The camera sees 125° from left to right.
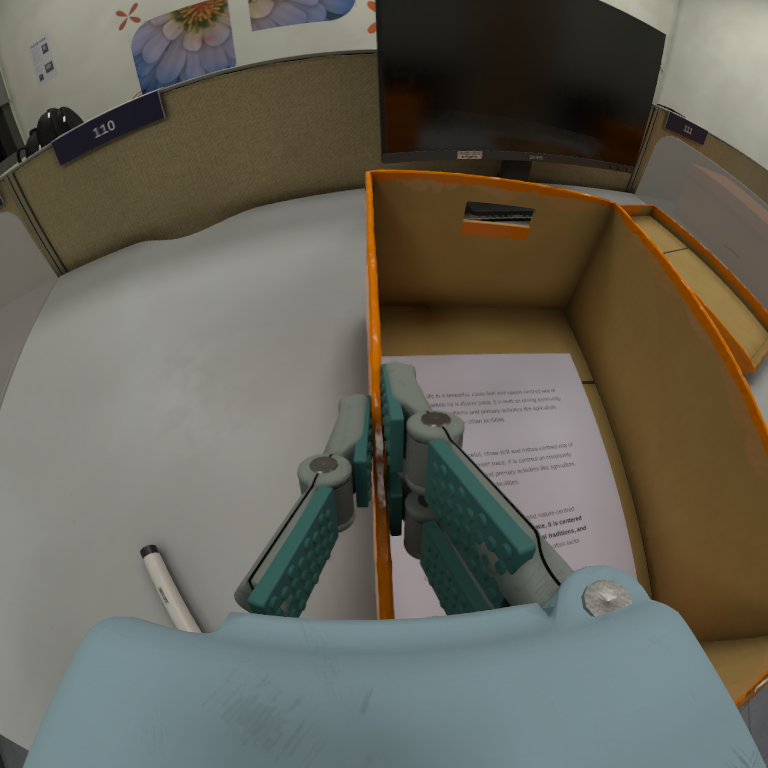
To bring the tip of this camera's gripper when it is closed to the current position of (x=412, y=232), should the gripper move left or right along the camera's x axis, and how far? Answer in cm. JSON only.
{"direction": "right", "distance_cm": 2.8}

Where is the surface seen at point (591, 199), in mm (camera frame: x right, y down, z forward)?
(195, -173, 259)

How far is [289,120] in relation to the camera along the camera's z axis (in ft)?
1.486

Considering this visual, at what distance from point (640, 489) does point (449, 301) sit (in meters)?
0.274

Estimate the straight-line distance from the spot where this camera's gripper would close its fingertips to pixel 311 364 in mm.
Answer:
236

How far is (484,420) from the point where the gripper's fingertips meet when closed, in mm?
194

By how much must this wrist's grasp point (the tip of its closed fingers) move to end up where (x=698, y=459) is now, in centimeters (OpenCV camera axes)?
(23.5, 3.7, 5.3)

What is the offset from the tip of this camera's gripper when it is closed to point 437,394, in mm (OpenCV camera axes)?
(50, -9, 185)

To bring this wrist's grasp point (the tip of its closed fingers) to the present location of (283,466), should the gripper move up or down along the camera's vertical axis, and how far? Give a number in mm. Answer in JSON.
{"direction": "down", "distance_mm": 53}

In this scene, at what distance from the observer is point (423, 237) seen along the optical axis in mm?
304

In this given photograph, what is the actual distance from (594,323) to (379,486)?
324 millimetres

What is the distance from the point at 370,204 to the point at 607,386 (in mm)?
280

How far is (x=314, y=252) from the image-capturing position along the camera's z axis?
1.511 feet

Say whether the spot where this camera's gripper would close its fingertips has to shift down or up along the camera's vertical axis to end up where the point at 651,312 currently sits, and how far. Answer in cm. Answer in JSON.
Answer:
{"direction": "up", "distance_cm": 7.9}

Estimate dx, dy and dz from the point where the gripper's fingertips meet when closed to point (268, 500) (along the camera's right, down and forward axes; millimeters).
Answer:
(-94, 79, 143)

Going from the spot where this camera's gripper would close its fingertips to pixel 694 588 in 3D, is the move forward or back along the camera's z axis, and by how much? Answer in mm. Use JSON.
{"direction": "forward", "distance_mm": 31}

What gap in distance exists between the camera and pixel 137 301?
0.420 meters

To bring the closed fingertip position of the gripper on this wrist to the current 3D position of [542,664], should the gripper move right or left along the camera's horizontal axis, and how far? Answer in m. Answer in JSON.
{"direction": "right", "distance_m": 0.019}

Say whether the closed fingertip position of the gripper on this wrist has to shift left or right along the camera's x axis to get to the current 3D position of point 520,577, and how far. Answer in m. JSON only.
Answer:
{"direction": "right", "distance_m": 0.024}

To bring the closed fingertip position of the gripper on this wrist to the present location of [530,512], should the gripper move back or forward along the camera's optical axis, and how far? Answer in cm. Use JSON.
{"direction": "forward", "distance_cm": 12.4}
